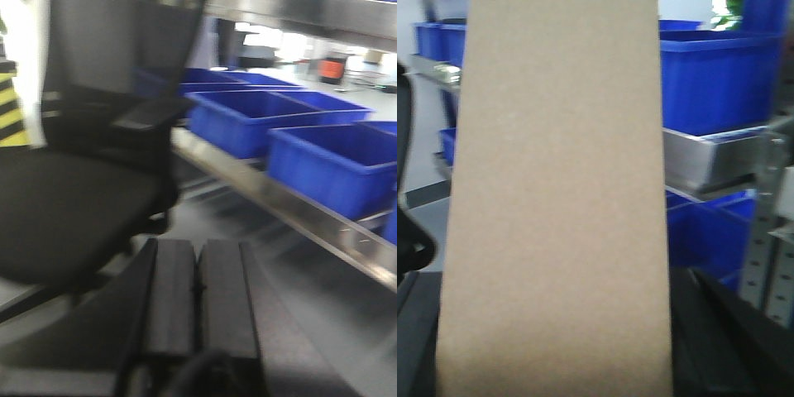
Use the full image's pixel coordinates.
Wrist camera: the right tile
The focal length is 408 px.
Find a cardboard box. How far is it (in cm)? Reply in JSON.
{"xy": [557, 208], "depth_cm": 8.4}
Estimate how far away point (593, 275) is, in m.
0.082
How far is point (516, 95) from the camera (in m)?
0.091
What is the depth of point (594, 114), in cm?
8.8
